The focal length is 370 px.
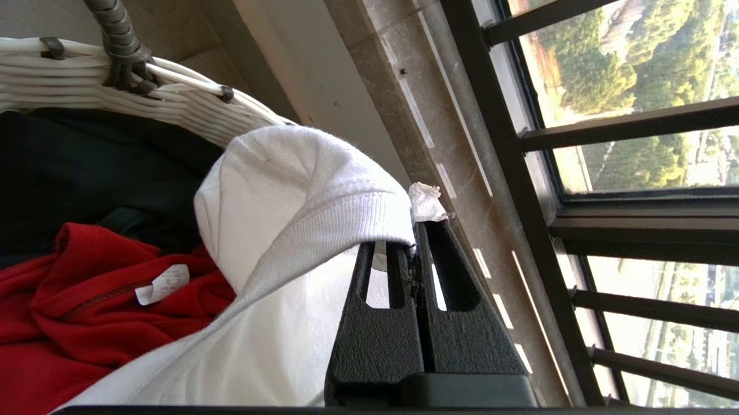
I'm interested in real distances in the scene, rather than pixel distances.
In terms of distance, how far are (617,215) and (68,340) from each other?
52.7cm

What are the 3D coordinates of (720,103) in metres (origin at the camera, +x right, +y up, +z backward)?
(0.301, 0.091, -0.322)

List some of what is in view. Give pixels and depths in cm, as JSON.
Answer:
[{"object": "red garment", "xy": [86, 300], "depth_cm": 16.4}]

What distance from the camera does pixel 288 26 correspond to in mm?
450

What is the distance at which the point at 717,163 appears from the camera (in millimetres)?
393

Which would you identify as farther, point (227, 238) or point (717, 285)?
point (717, 285)

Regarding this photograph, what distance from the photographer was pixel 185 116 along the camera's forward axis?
204 mm

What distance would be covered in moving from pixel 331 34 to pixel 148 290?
32.9 centimetres

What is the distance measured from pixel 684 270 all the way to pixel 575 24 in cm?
31.7

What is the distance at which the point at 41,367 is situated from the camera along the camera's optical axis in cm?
15.2

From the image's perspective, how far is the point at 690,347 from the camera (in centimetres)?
50.9

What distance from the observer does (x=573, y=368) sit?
1.959 feet

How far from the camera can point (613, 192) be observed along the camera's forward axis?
48.3 centimetres

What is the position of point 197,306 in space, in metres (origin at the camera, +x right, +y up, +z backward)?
(-0.090, -0.050, -0.191)

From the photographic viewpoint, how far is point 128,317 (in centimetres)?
17.2

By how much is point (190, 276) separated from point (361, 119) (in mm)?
310

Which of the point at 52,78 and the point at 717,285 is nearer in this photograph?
the point at 52,78

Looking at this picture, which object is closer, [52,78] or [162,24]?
[52,78]
